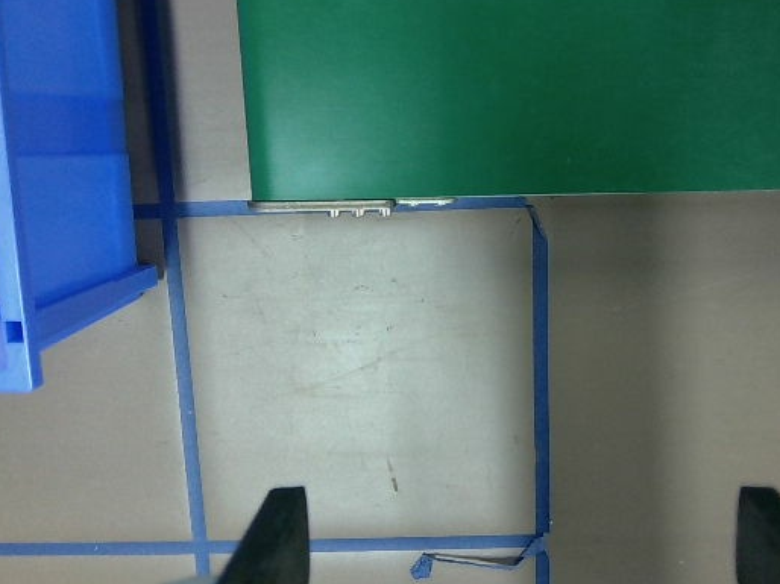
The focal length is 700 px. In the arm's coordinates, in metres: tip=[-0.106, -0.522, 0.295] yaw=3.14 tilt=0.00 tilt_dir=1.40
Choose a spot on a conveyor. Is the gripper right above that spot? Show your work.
Conveyor: pixel (592, 35)
Going straight down, the gripper lands at: (497, 281)
Gap right in the picture ≈ 0.051 m
Gap up in the picture ≈ 0.143 m
Picture right, in the arm's axes = (cos(yaw), sin(yaw)) = (cos(3.14), sin(3.14)) = (-1.000, 0.002)
Picture up, in the arm's axes = (-sin(yaw), cos(yaw)) = (-0.002, -1.000)
Move = gap right × picture right + gap up × picture up = 0.051 × (-1.000, 0.002) + 0.143 × (-0.002, -1.000) = (-0.051, -0.143) m
Target = tip + move = (-0.106, -0.522) + (-0.051, -0.143) = (-0.157, -0.665) m
Length of the move = √((-0.051)² + (-0.143)²) = 0.152 m
Lined up (within 0.02 m)? 0.152 ≥ 0.02, so no
